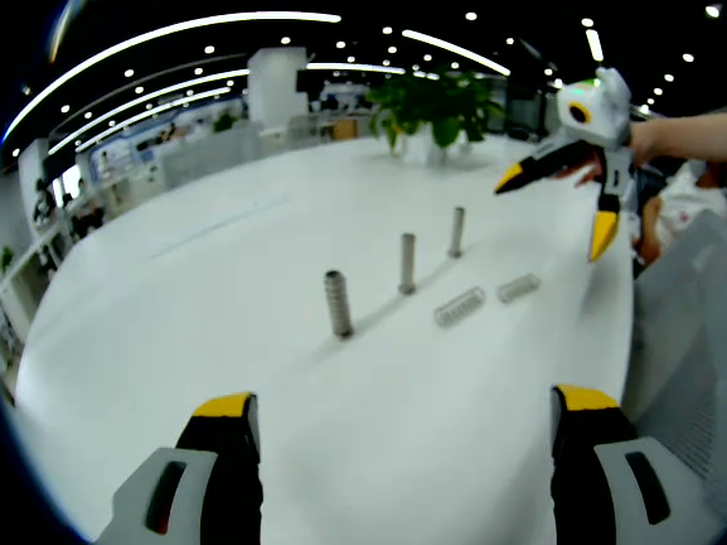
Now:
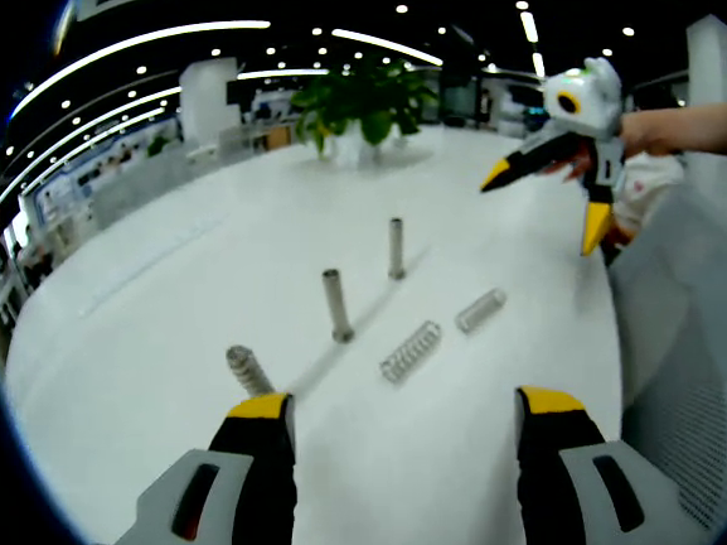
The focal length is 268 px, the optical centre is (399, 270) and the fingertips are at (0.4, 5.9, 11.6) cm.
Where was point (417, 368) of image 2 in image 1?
[463, 321]
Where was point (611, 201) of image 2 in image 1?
[618, 210]
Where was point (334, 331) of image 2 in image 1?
[400, 285]
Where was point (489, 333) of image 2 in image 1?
[523, 307]
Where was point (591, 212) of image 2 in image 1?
[599, 220]
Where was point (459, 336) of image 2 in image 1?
[498, 304]
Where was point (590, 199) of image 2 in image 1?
[598, 207]
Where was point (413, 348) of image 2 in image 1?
[462, 305]
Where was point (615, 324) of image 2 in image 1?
[630, 325]
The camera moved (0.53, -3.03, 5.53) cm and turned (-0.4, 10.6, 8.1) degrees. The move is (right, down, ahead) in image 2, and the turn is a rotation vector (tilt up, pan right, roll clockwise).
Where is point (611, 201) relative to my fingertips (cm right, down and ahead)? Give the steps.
In image 1: (618, 210)
Lens distortion: too large to triangulate
Depth by eye ≈ 17.7 cm
Right of the camera ≈ 18.8 cm
Down from the camera ≈ -6.1 cm
From the fingertips = (right, down, depth) − fingertips = (18.8, -6.1, 17.7) − (0.4, 5.9, 11.6) = (18.4, -12.0, 6.1) cm
Between the fingers? no
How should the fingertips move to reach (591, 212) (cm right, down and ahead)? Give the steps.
In image 1: (599, 220)
Lens distortion: too large to triangulate
Depth by eye ≈ 18.5 cm
Right of the camera ≈ 16.6 cm
Down from the camera ≈ -5.0 cm
From the fingertips = (right, down, depth) − fingertips = (16.6, -5.0, 18.5) − (0.4, 5.9, 11.6) = (16.2, -10.9, 6.9) cm
Between the fingers? no
